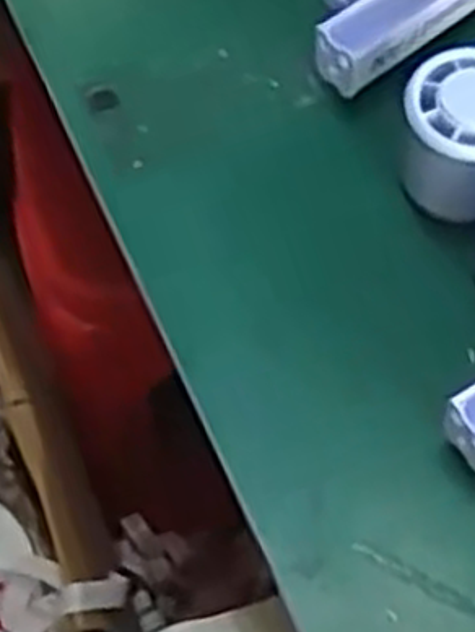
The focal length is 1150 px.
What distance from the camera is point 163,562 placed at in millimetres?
1183

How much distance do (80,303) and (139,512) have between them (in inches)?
13.97

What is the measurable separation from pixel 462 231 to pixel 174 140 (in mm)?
143

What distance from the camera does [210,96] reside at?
570 mm

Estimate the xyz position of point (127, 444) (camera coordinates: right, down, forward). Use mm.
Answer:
(-107, 127, 1156)

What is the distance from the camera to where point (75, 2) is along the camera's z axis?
923 mm

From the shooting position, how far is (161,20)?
0.924 meters

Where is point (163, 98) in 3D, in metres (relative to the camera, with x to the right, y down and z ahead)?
(-0.035, -0.105, 0.564)

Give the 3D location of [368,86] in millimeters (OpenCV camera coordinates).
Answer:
(63, -110, 549)

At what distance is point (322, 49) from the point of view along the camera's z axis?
535mm

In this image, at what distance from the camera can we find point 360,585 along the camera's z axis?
446 mm

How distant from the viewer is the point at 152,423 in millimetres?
1146

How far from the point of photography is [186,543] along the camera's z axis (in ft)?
3.876

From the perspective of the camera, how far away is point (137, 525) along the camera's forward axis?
3.878 feet

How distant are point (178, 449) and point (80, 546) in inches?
5.31
